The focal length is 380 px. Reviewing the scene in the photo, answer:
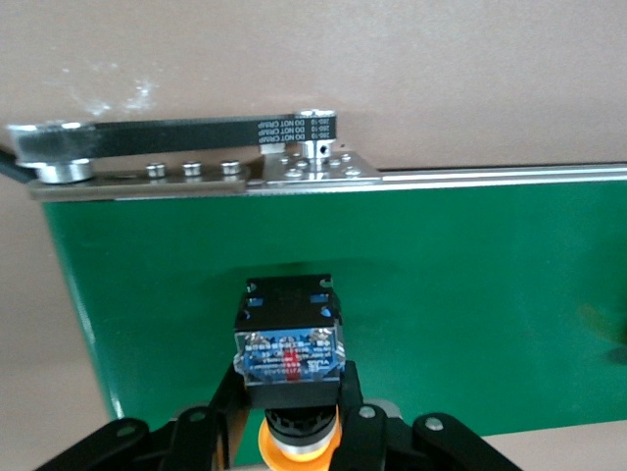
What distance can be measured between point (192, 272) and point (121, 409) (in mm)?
87

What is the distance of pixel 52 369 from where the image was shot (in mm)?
249

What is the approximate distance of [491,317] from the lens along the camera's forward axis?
7.24 inches

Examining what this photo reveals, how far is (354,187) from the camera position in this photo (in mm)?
152

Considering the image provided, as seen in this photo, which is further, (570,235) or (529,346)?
(529,346)

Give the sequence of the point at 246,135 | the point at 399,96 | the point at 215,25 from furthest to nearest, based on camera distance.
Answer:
the point at 399,96 > the point at 215,25 > the point at 246,135

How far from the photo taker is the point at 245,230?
15.4cm

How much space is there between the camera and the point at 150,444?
0.11 meters

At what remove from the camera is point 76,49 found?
7.10 inches

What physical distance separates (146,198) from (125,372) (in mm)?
88

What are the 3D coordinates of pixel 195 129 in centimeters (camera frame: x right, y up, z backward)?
(-4.9, 4.5, -15.2)

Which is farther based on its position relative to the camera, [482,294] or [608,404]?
[608,404]

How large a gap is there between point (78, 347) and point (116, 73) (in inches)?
6.79

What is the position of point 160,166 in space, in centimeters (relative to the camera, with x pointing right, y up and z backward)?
(-6.2, 2.9, -15.0)

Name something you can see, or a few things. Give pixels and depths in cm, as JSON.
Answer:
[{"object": "yellow-capped button", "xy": [289, 359], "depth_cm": 13.0}]

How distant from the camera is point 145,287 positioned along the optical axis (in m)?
0.16

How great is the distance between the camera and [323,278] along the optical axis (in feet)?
0.52

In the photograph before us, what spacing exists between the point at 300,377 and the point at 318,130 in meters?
0.11
